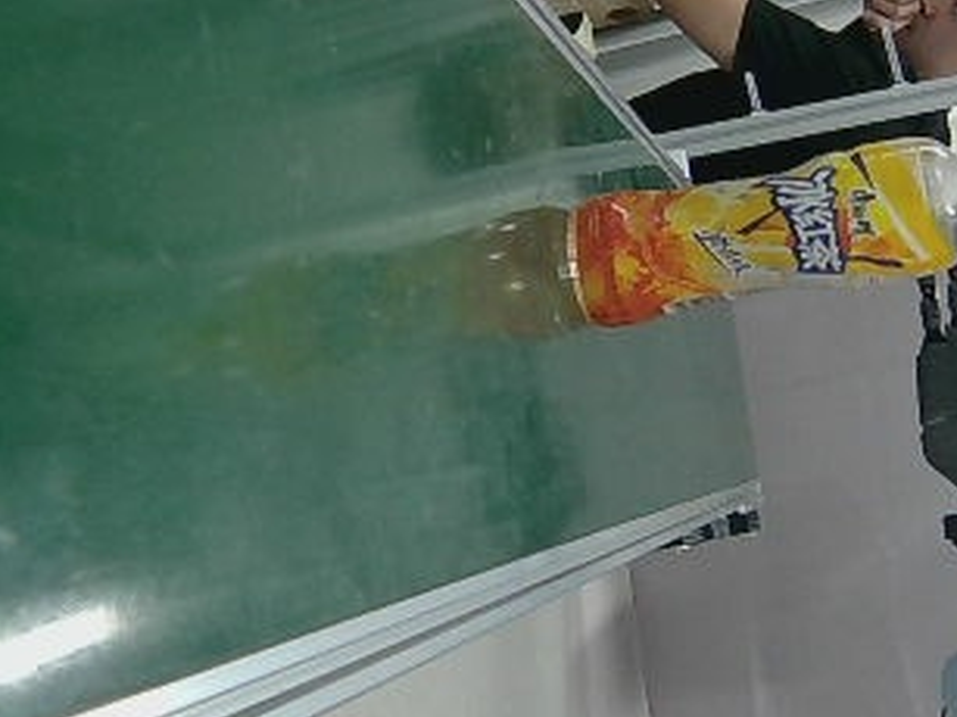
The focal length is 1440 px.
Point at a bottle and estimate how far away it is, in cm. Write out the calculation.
Pixel: (665, 247)
Opposite edges: (792, 172), (810, 283)
Apparent span = √((810 − 792)² + (283 − 172)²) = 112 px
True span ≈ 5.7 cm
Distance = focal length × true span ÷ apparent span = 1440 × 5.7 ÷ 112 = 73.3 cm
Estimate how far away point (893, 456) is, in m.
1.614
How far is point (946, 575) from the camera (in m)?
1.591
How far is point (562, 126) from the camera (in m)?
0.725
